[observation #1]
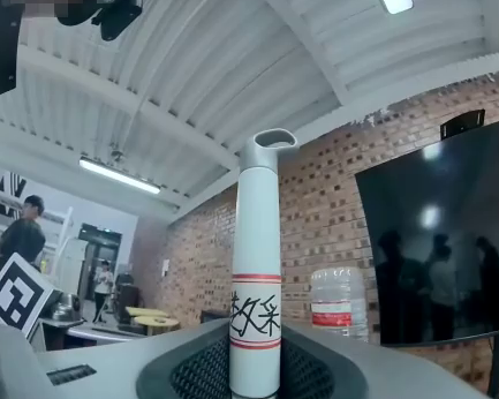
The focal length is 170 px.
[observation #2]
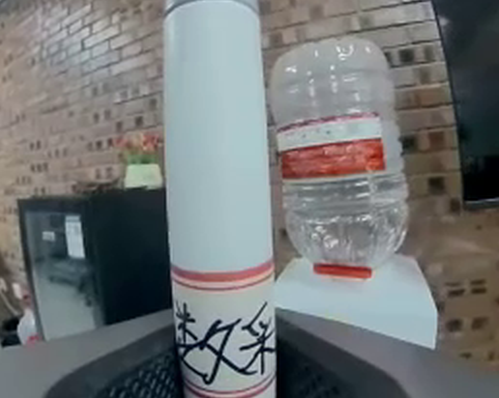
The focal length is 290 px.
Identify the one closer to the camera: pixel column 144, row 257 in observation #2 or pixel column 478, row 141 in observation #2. pixel column 478, row 141 in observation #2
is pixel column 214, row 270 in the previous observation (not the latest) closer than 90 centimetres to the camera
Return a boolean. false
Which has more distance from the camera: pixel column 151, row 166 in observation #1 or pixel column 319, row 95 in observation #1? pixel column 151, row 166 in observation #1
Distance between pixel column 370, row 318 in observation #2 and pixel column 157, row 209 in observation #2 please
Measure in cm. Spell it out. sixty-five centimetres
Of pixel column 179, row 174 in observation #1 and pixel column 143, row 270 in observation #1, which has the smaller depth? pixel column 179, row 174 in observation #1
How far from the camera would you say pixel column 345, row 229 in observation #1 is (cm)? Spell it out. one hundred four centimetres
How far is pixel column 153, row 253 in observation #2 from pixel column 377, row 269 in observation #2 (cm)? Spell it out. sixty-one centimetres
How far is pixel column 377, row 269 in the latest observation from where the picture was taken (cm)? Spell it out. fifty-nine centimetres
